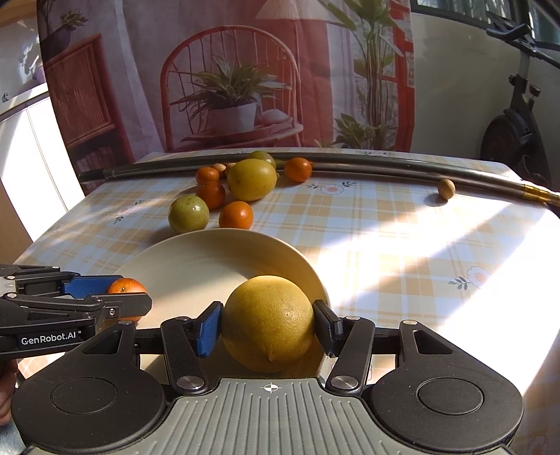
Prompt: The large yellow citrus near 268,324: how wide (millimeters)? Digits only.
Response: 43

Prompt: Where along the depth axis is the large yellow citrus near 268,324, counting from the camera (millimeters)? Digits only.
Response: 108

